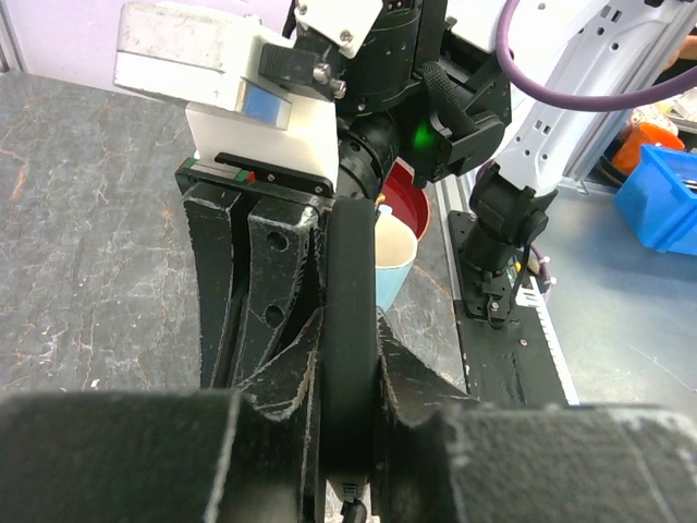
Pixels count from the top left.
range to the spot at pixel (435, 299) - 0.526 m.
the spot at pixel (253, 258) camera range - 0.158 m.
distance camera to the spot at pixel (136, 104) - 0.684 m.
